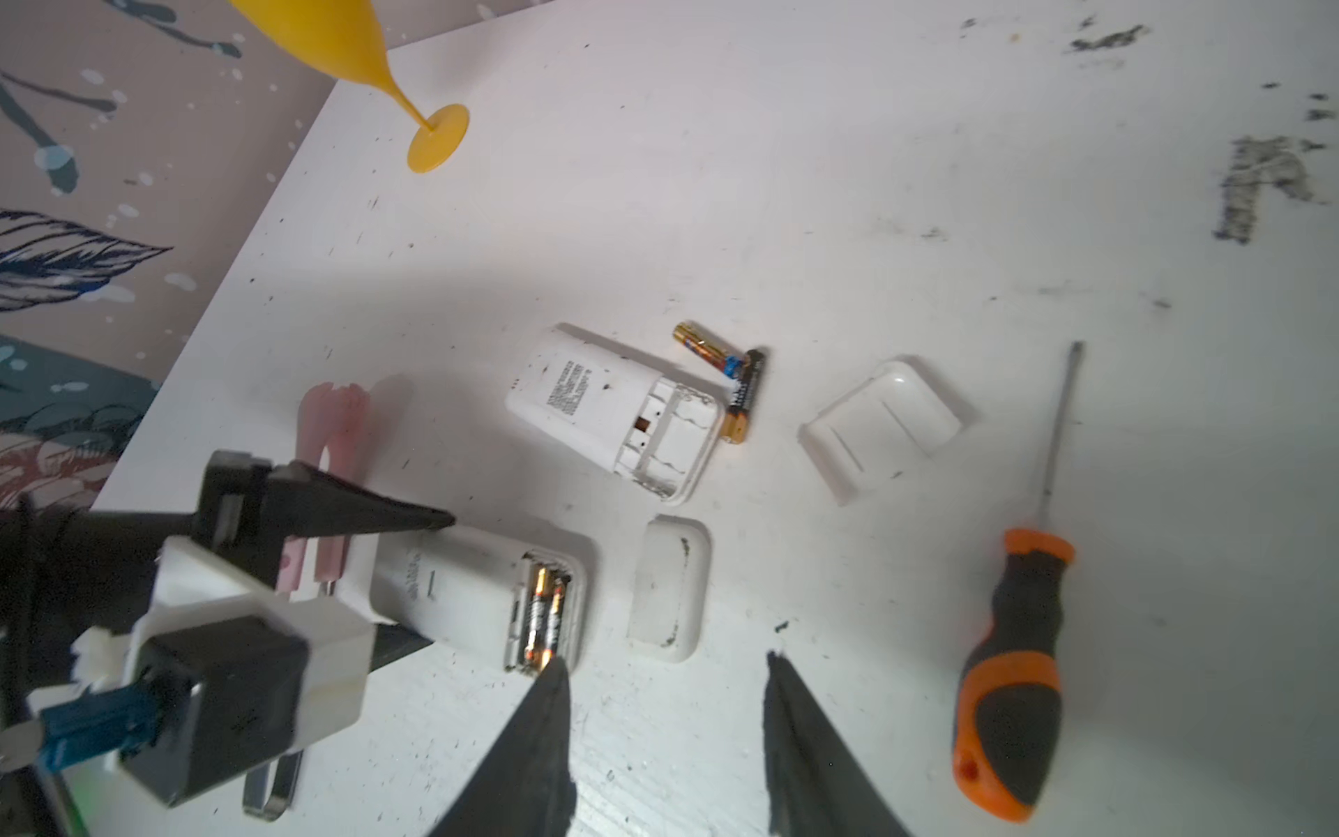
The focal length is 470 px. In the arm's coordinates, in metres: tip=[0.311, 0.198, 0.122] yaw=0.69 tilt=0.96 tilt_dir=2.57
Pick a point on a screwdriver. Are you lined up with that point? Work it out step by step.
Screwdriver: at (1006, 719)
Going straight down, the gripper lands at: (771, 659)
Offset right in the picture: about 0.072 m
Offset up in the picture: about -0.013 m
Picture right, in the arm's axes = (cos(yaw), sin(yaw)) = (cos(0.69), sin(0.69)) = (0.771, 0.637)
Picture up, in the arm's axes = (-sin(yaw), cos(yaw)) = (-0.637, 0.771)
Move = offset right * picture right + offset up * picture up = 0.072 * (0.771, 0.637) + (-0.013) * (-0.637, 0.771) = (0.064, 0.036) m
Target = tip + move = (0.311, 0.198) + (0.064, 0.036) = (0.375, 0.234) m
Distance to move = sqrt(0.064^2 + 0.036^2) = 0.073 m
Lined up (within 0.02 m)? 0.073 >= 0.02, so no
